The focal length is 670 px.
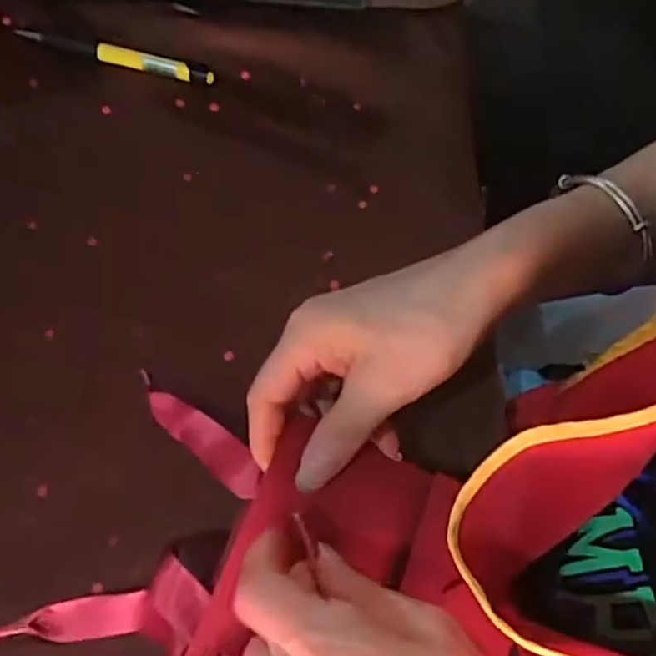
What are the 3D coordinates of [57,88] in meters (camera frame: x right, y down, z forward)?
(-0.166, -0.147, 0.421)

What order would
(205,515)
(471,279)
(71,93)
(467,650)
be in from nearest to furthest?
(467,650)
(471,279)
(205,515)
(71,93)

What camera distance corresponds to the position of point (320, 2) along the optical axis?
0.448 meters

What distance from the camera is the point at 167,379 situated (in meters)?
0.359

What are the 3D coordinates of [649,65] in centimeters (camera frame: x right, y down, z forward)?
(26.5, -21.6, 55.1)

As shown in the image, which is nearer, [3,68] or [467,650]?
[467,650]

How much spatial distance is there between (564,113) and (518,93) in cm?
4.8

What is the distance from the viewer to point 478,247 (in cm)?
27.2

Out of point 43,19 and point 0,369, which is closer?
point 0,369

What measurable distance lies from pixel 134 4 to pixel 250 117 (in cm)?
11.0

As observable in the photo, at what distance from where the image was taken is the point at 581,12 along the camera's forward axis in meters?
0.520

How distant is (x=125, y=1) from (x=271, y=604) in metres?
0.393

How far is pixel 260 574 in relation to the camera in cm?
21.8

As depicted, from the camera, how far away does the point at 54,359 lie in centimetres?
35.7

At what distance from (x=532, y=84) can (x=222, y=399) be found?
16.13 inches

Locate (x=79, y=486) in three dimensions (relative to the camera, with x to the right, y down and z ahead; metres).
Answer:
(-0.123, 0.078, 0.332)

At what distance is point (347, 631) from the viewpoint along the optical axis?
20.0cm

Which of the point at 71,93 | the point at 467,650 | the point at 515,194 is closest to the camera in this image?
the point at 467,650

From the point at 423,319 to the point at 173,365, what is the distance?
0.160m

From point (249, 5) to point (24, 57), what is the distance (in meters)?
0.145

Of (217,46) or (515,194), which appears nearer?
(217,46)

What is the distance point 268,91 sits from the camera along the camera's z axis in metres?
0.426

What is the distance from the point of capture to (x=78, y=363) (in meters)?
0.355
